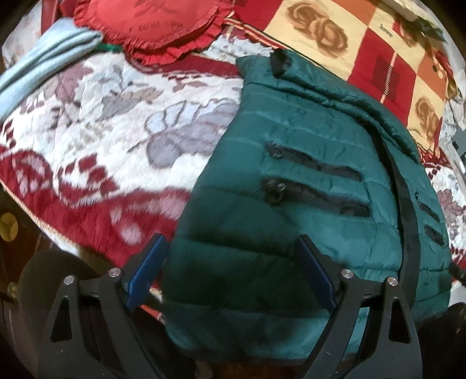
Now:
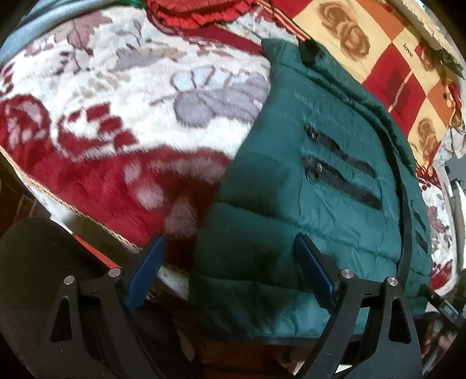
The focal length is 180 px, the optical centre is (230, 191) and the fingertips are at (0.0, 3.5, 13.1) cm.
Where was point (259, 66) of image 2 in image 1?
[231, 90]
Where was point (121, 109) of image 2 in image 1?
[105, 159]
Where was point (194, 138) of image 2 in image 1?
[162, 178]
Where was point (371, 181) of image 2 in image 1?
[355, 186]
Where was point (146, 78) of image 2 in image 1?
[124, 126]
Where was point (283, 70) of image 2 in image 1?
[249, 89]
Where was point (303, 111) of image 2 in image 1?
[265, 129]
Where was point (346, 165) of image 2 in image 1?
[322, 175]
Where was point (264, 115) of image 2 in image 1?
[221, 144]
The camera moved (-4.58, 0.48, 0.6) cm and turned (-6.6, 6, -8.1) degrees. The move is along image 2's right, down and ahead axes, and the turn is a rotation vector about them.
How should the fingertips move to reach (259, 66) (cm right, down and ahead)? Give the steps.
In image 1: (231, 90)
Lens distortion: too large to triangulate
Depth by eye ≈ 22.8 cm
Right of the camera ≈ 4.5 cm
Down from the camera ≈ -19.3 cm
From the fingertips = (right, down, depth) − fingertips = (4.5, -19.3, 22.8) − (0.0, 3.5, 13.1) = (4.5, -22.8, 9.7) cm
Between the fingers? no
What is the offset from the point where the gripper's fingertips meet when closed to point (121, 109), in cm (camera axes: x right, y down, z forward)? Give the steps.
In image 1: (105, 159)
Lens distortion: too large to triangulate
Depth by eye ≈ 14.2 cm
Right of the camera ≈ -10.9 cm
Down from the camera ≈ -8.2 cm
From the fingertips = (right, down, depth) − fingertips = (-10.9, -8.2, 14.2) − (0.0, 3.5, 13.1) = (-10.9, -11.7, 1.1) cm
Between the fingers? no
